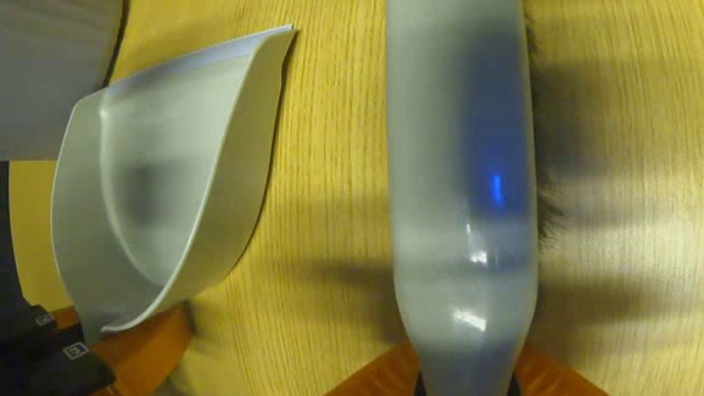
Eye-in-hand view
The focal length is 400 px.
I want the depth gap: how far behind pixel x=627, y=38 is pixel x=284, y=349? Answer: 3.4 inches
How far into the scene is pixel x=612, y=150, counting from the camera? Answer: 4.5 inches
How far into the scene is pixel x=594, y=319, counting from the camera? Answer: 4.8 inches
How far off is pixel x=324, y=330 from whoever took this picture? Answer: 7.2 inches
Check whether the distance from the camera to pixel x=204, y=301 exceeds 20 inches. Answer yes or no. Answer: no
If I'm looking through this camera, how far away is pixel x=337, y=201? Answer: 6.8 inches
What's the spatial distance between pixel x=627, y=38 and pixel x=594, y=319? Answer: 5.0 inches
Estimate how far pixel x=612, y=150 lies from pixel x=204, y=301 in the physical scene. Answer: 9.2 inches
